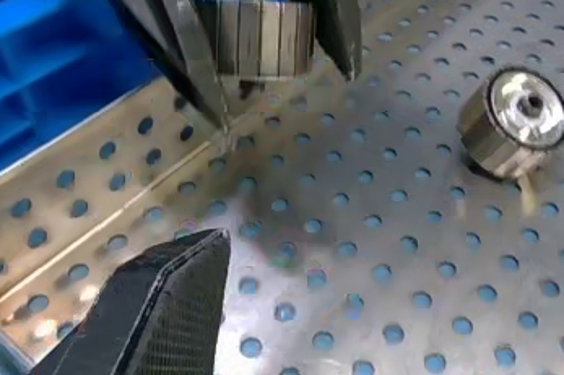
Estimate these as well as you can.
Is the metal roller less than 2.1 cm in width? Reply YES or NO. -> NO
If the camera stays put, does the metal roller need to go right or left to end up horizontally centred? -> left
